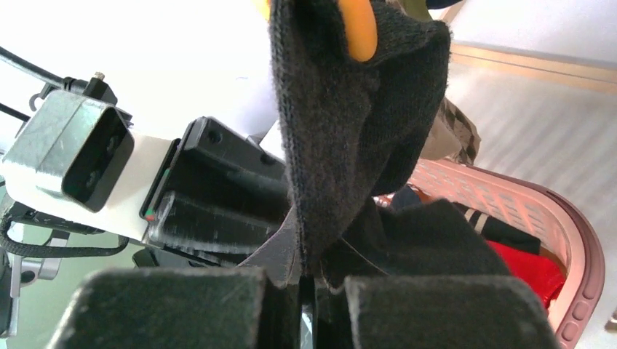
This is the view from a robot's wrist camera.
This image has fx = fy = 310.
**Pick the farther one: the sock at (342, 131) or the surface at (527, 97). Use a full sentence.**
From the camera's viewpoint, the farther of the sock at (342, 131) and the surface at (527, 97) is the surface at (527, 97).

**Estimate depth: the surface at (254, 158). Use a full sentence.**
Looking through the camera, the surface at (254, 158) is about 7.3 in away.

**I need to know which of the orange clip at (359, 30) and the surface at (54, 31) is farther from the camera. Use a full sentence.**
Between the orange clip at (359, 30) and the surface at (54, 31), the more distant from the lens is the surface at (54, 31).

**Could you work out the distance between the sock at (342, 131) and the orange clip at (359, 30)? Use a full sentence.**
The distance separating the sock at (342, 131) and the orange clip at (359, 30) is roughly 1.1 in.

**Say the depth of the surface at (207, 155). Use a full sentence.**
The camera is separated from the surface at (207, 155) by 6.9 in.

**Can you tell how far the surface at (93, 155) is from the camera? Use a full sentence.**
The camera is separated from the surface at (93, 155) by 5.8 in.

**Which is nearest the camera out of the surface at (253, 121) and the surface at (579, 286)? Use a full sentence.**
Of the surface at (253, 121) and the surface at (579, 286), the camera is closer to the surface at (579, 286).

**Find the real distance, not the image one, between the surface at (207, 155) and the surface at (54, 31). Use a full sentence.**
Taking depth into account, the surface at (207, 155) and the surface at (54, 31) are 26.8 in apart.

